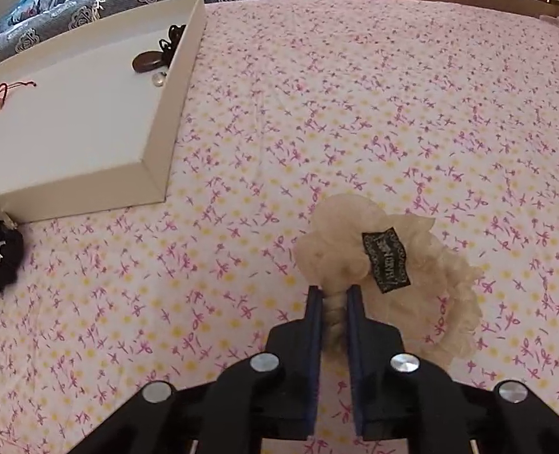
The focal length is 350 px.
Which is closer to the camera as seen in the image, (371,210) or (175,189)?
(371,210)

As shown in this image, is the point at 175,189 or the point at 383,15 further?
the point at 383,15

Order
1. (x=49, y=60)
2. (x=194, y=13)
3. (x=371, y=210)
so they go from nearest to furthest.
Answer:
(x=371, y=210) < (x=194, y=13) < (x=49, y=60)

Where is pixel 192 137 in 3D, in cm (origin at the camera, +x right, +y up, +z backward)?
(-5.7, 5.7, -21.9)

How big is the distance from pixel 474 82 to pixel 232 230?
0.209m

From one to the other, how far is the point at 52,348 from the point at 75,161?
13.3 centimetres

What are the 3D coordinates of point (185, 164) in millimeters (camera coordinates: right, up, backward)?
(-58, 37, -206)

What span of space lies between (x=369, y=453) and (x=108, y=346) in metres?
0.125

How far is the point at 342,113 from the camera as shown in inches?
8.40

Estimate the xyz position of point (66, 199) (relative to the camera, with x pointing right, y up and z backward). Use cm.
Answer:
(-12.8, 1.4, -18.1)

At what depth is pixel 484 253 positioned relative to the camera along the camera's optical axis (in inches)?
5.92

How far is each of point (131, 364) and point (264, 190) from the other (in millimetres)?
112

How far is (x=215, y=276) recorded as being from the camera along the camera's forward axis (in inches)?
6.46

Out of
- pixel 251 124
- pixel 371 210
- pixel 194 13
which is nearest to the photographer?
pixel 371 210

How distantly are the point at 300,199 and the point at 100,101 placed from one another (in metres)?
0.205

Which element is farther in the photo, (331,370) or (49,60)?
(49,60)

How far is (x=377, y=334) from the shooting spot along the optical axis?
0.088m

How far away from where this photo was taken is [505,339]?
0.126 m

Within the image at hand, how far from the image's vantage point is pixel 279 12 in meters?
0.304

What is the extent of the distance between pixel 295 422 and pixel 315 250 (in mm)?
85

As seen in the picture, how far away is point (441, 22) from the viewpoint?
0.896ft

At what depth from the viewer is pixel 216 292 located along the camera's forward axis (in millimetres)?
160

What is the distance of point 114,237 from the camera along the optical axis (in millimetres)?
184
